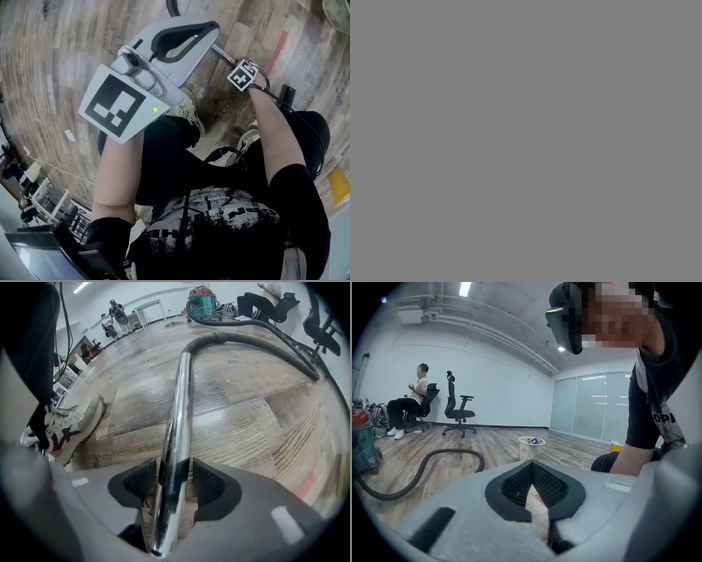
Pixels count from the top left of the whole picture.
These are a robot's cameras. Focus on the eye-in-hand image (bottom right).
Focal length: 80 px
Question: How far is the empty office chair located at (464,414) beyond the white wastebasket located at (531,445) as seen from the camera? Roughly is fine. Tell me briefly.
Answer: by 2 feet

Question: Checking: how far is point (567,355) from my camera right now? Roughly is fine. Tell me briefly.
Answer: The depth is 10 feet.

Question: please estimate depth for point (494,373)
Roughly is fine. Tell me briefly.
Answer: 8 feet or so.

